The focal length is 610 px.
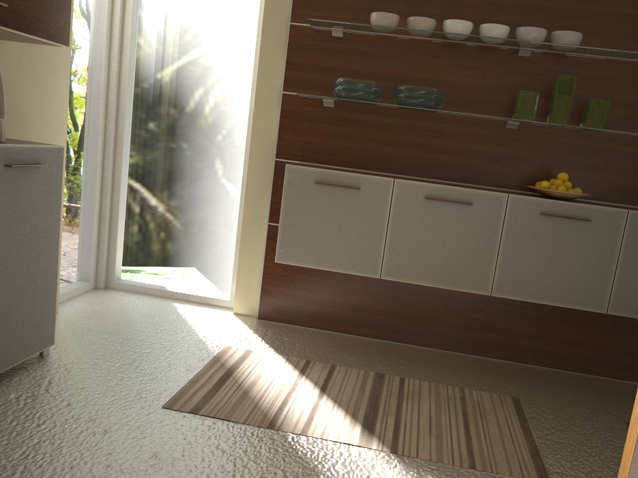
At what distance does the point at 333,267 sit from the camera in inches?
136

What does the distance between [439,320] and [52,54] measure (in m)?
2.65

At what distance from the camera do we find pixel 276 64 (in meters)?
3.72

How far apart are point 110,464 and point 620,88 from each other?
318cm

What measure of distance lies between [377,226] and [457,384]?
37.7 inches

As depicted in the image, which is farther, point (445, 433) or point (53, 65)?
point (53, 65)

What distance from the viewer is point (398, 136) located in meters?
3.62

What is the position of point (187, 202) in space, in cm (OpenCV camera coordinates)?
(-88, -24, 406)

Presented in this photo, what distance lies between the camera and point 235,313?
399cm

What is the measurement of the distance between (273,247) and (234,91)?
1.04 m

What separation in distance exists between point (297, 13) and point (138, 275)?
202 centimetres

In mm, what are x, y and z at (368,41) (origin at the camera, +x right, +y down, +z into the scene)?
(290, -1161, 3575)

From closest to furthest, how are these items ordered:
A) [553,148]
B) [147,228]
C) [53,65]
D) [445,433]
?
[445,433] → [53,65] → [553,148] → [147,228]

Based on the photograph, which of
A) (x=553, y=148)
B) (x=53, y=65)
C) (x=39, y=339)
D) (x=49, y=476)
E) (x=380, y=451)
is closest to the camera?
(x=49, y=476)

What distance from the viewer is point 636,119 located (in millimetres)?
3394

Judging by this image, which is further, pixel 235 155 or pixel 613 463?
pixel 235 155

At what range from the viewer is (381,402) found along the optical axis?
2.87m

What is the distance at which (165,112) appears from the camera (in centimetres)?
400

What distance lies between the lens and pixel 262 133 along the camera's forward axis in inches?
149

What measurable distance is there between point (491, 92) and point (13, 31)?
96.7 inches

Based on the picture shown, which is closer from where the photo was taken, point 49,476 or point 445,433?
point 49,476

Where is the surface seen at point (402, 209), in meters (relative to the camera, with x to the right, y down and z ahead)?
(0.46, -0.16, 3.34)
